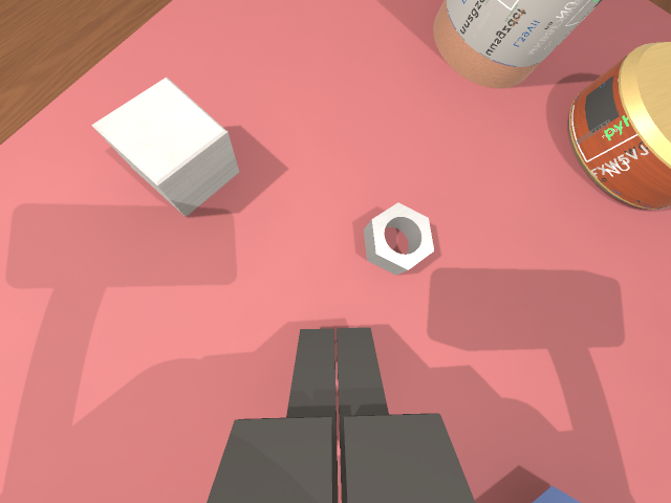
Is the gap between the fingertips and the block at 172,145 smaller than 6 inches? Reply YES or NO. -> YES
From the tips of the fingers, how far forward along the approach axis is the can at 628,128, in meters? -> 0.059 meters
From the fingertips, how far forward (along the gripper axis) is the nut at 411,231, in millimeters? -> 34 millimeters
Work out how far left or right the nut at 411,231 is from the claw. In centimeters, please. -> 3.5 centimeters to the right
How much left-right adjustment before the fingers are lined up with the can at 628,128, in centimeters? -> 14.1 centimeters to the right
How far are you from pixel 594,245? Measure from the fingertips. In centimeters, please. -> 14.9 centimeters
